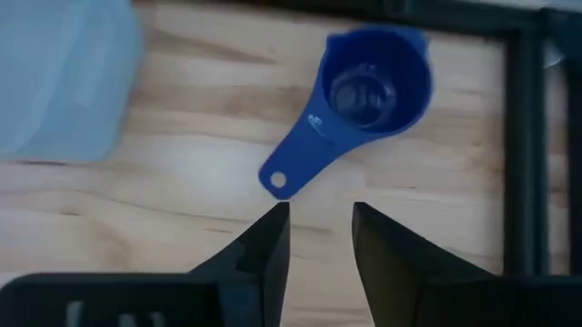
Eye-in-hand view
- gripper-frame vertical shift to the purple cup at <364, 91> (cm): 3.0 up
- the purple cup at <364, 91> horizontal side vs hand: right
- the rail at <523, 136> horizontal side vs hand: right
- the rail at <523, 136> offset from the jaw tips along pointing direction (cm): 12.7
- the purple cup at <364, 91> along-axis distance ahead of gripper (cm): 13.3
